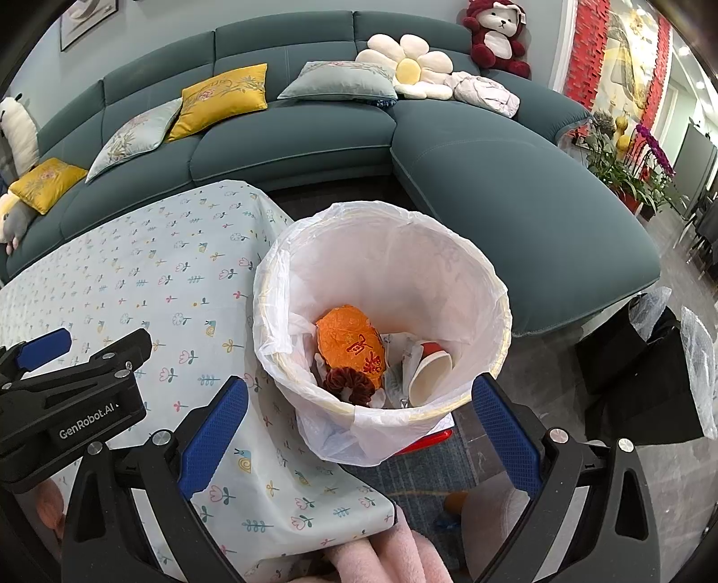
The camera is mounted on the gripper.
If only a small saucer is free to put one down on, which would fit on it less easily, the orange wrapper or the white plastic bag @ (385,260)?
the white plastic bag
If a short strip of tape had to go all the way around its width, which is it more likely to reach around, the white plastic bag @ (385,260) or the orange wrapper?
the orange wrapper
